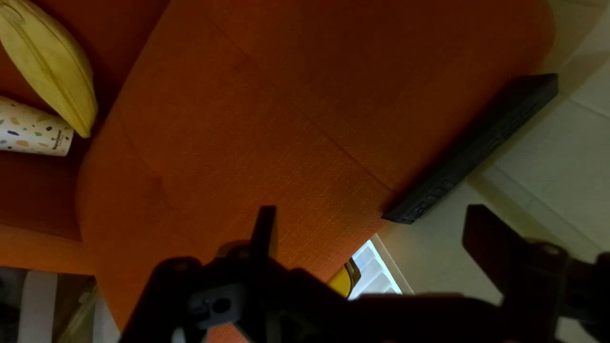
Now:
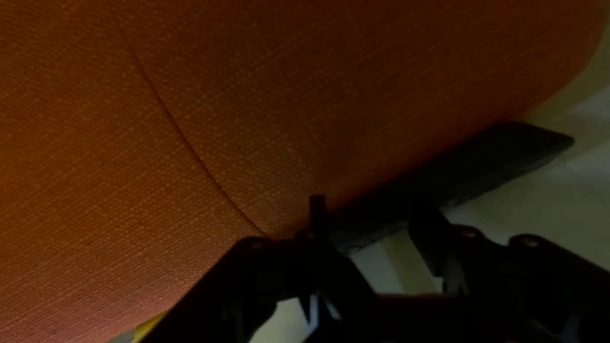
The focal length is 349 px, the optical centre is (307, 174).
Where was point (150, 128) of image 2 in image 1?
[322, 147]
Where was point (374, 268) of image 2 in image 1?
[469, 197]
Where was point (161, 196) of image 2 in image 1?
[335, 181]
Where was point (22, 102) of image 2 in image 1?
[252, 156]
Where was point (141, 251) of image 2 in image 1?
[329, 218]
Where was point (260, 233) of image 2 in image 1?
[392, 190]
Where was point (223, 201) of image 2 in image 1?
[368, 175]
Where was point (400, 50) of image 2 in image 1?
[441, 65]
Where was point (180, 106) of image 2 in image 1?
[335, 130]
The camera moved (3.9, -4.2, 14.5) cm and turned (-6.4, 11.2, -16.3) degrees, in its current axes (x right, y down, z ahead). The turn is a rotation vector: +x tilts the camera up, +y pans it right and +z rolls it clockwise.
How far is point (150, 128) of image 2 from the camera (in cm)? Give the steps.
Same point in image 1: (322, 147)
Lens distortion: small
With the camera's turn undone = (322, 147) rotated by (6.4, -11.2, 16.3) degrees = (267, 103)
Parallax in x = 267 - 150 = 117 px
Pixels from centre = 267 - 307 = -40 px
Depth = (focal length * move right - pixels from centre * move ahead) / parallax = (349 * 3.9 - (-40) * 14.5) / 117 = (1361.1 - (-580)) / 117 = 1941.1 / 117 = 16.6 cm
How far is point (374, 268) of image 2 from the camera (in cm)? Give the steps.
Same point in image 1: (469, 197)
Lens distortion: small
With the camera's turn undone = (469, 197) rotated by (6.4, -11.2, 16.3) degrees = (386, 190)
Parallax in y = 190 - 268 = -78 px
Pixels from centre = 190 - 174 = 16 px
Depth = (focal length * move down - pixels from centre * move ahead) / parallax = (349 * (-4.2) - 16 * 14.5) / (-78) = (-1465.8 - 232) / (-78) = -1697.8 / (-78) = 21.8 cm
